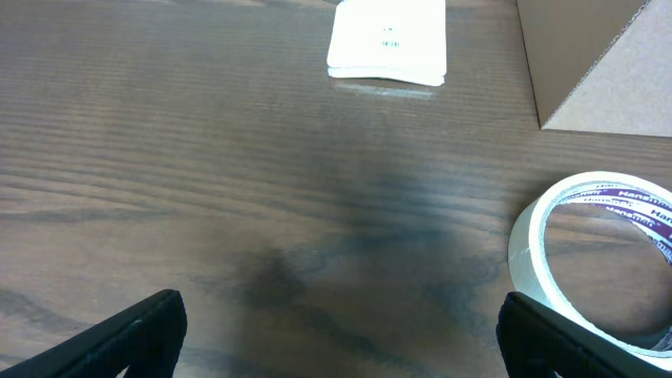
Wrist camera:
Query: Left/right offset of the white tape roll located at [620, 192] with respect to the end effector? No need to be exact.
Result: right: 15 cm
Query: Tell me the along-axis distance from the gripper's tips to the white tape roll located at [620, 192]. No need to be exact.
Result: approximately 8 cm
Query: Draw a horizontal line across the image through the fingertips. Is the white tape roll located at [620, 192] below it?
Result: no
